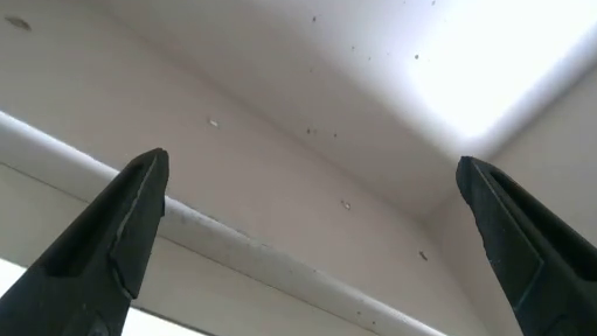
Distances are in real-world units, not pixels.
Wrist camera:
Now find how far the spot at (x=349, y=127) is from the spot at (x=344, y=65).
4.6cm
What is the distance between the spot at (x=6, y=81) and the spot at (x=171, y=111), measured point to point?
7.0cm
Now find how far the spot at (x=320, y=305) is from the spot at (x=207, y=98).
13.4cm
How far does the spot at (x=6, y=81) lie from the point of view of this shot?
12.5cm
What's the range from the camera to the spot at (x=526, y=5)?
24.8cm
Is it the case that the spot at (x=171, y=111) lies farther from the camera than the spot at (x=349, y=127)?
no
